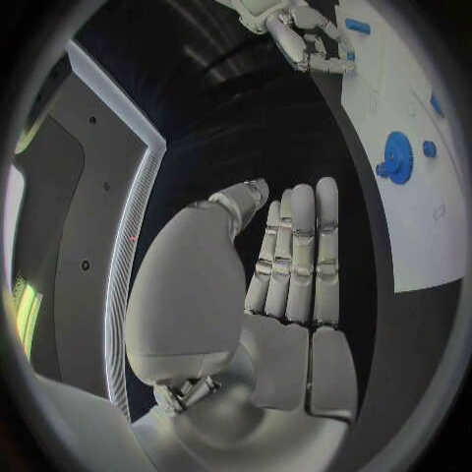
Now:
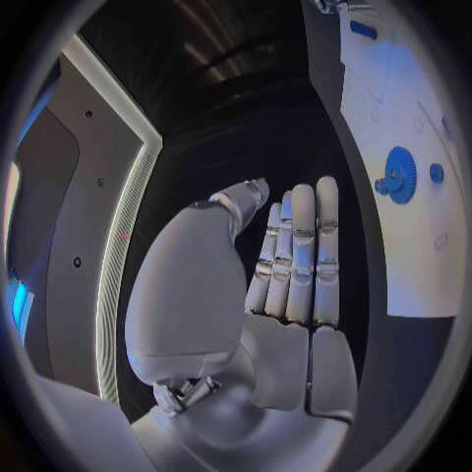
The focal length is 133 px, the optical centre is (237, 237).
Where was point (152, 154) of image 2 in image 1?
[157, 157]
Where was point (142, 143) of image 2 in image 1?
[146, 146]
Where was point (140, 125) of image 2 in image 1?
[143, 129]
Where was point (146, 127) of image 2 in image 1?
[149, 131]
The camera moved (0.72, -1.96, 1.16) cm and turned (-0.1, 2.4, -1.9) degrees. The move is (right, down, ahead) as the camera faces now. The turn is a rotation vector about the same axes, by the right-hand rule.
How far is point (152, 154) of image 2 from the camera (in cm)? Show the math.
Match in image 1: (157, 157)
Lens distortion: too large to triangulate
Depth ≈ 139.4 cm
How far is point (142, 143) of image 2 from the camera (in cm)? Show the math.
Match in image 1: (146, 146)
Lens distortion: too large to triangulate
Depth ≈ 127.2 cm
